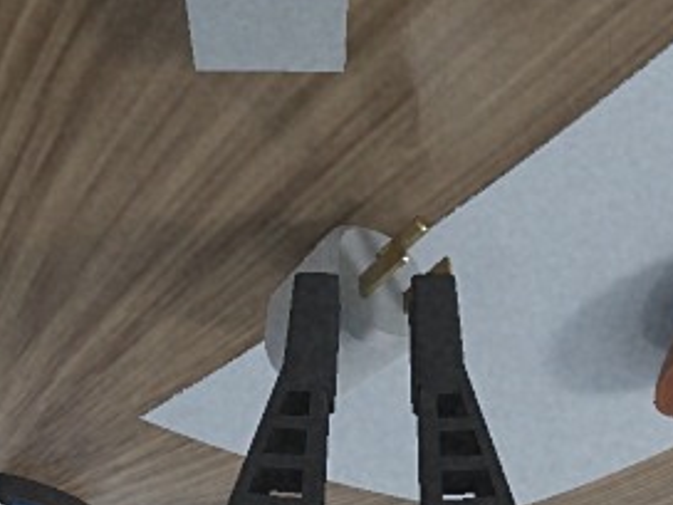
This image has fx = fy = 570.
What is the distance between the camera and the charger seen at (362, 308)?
About 13.2 cm.
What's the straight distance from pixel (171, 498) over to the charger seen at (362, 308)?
About 32.9 cm.
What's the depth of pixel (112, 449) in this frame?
About 31.1 cm.
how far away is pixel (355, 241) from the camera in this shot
About 14.4 cm.
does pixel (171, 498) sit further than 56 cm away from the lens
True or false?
False.
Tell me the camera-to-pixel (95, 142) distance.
About 13.6 cm.
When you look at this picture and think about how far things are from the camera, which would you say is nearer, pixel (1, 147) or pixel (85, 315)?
Pixel (1, 147).
